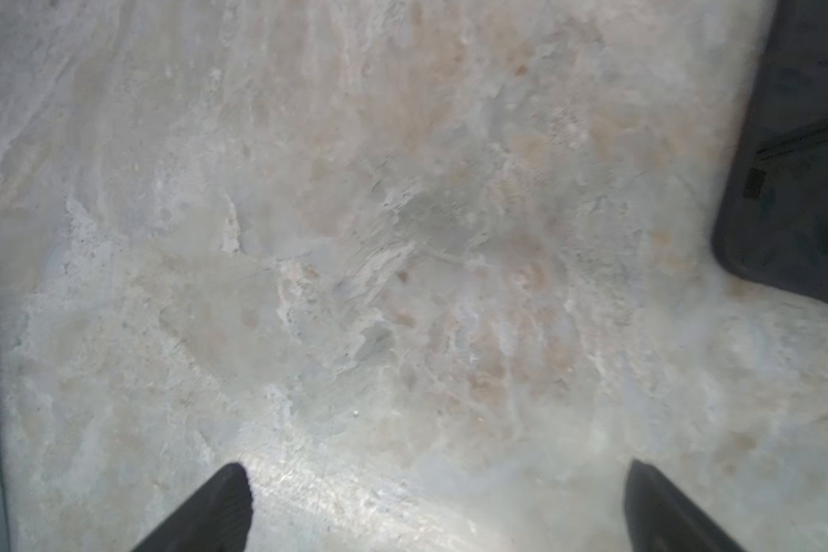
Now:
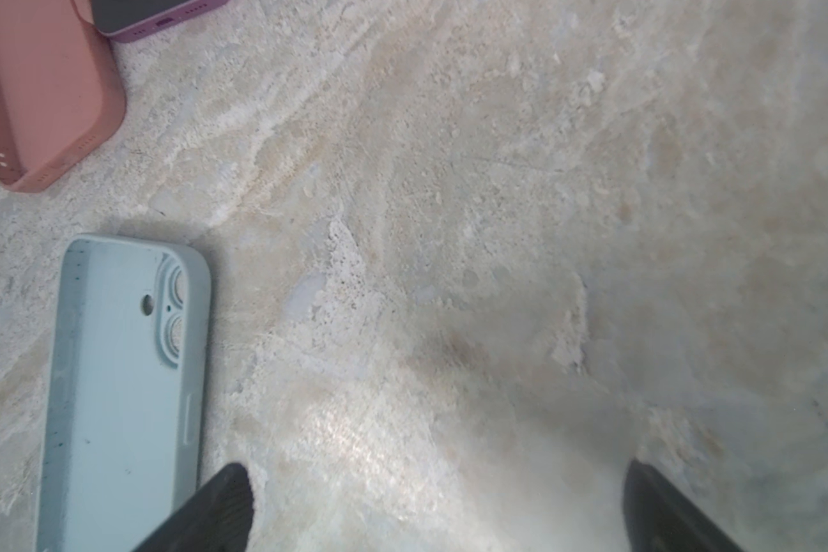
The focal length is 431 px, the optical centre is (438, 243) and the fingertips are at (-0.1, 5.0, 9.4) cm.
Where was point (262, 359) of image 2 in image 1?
[32, 314]
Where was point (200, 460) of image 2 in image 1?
out of view
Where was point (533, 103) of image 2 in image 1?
[183, 94]
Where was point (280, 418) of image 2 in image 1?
[55, 352]
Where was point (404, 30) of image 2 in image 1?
[94, 58]
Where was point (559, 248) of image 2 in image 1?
[215, 181]
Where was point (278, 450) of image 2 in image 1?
[57, 376]
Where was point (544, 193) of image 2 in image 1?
[200, 149]
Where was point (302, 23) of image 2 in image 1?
[19, 63]
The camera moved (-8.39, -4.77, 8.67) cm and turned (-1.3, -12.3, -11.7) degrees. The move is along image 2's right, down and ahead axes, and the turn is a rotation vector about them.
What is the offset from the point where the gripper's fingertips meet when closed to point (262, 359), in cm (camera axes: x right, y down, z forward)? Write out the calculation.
Match in image 1: (32, 314)
Lens distortion: small
Without the rotation = (32, 314) rotated by (1.3, 12.3, 11.7) degrees = (175, 232)
Parallax in y = 232 − 359 = -127 px
Pixels from centre = 232 − 243 = -11 px
Depth = (focal length × move down − pixels from centre × move ahead) / parallax = (431 × (-4.77) − (-11) × 8.67) / (-127) = (-2055.87 − (-95.37)) / (-127) = -1960.5 / (-127) = 15.4 cm
Right of the camera ≈ -6.3 cm
Down from the camera ≈ 3.9 cm
From the fingertips = (right, down, depth) − fingertips = (-6.3, 3.9, 15.4) − (-0.1, 5.0, 9.4) = (-6.2, -1.1, 6.0) cm
Is that point where the fingertips would close? no
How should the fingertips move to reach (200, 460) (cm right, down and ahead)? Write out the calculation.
Match in image 1: out of view, so can't triangulate
Depth by eye ≈ 16.2 cm
Right of the camera ≈ -8.9 cm
Down from the camera ≈ 7.7 cm
From the fingertips = (right, down, depth) − fingertips = (-8.9, 7.7, 16.2) − (-0.1, 5.0, 9.4) = (-8.8, 2.7, 6.8) cm
Is that point where the fingertips would close? no
